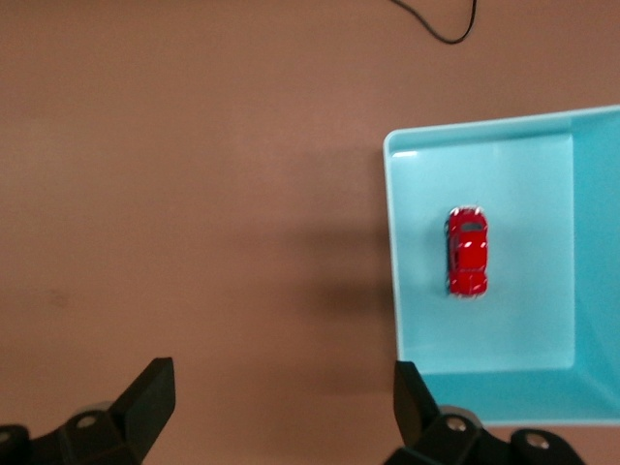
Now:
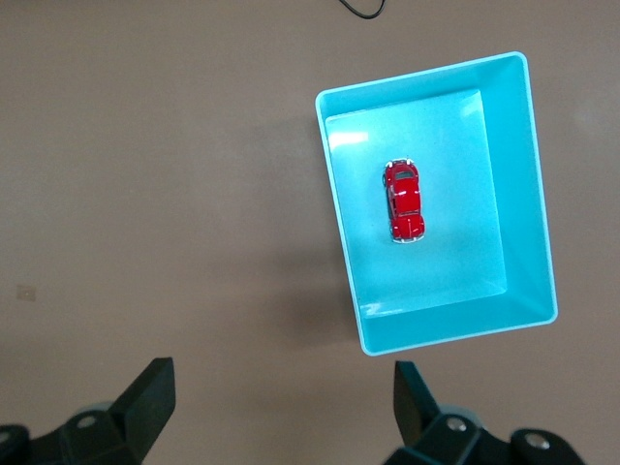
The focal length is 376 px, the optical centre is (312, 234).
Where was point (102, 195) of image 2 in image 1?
[142, 208]
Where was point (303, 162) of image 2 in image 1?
[358, 197]
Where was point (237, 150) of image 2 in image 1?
[288, 177]
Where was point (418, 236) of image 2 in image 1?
[479, 294]
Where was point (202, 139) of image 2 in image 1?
[252, 160]
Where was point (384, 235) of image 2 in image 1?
[439, 287]
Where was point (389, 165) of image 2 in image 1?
[456, 211]
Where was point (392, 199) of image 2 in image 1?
[455, 250]
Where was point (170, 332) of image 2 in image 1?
[196, 358]
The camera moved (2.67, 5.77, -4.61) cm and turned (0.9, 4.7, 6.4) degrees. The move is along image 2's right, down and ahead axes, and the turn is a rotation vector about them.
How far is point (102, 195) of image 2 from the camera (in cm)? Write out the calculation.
Same point in image 1: (142, 208)
Lens distortion: small
With the camera's turn undone = (142, 208) rotated by (-0.9, -4.7, -6.4) degrees = (102, 235)
Shift in y = 235 − 195 = 40 px
Pixels from centre = 235 − 234 = 1 px
Depth = (focal length × move down − pixels from centre × move ahead) ÷ shift = (376 × 5.77 − 1 × (-4.61)) ÷ 40 = (2169.52 − (-4.61)) ÷ 40 = 2174.13 ÷ 40 = 54.4 cm
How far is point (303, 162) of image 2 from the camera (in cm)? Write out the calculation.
Same point in image 1: (358, 197)
Lens distortion: small
With the camera's turn undone = (358, 197) rotated by (-0.9, -4.7, -6.4) degrees = (323, 200)
Shift in y = 200 − 162 = 38 px
Pixels from centre = 200 − 234 = -34 px
Depth = (focal length × move down − pixels from centre × move ahead) ÷ shift = (376 × 5.77 − (-34) × (-4.61)) ÷ 38 = (2169.52 − 156.74) ÷ 38 = 2012.78 ÷ 38 = 53.0 cm
